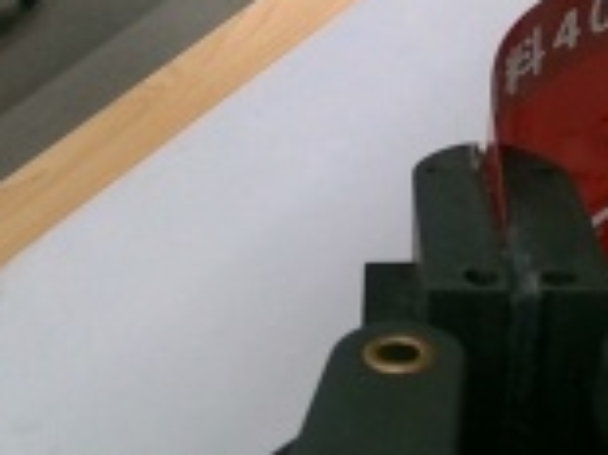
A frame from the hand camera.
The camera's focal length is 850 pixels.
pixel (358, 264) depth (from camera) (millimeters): 351
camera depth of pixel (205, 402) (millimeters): 335
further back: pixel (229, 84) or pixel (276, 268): pixel (229, 84)
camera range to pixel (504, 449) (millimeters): 82
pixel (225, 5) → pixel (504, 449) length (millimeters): 1615
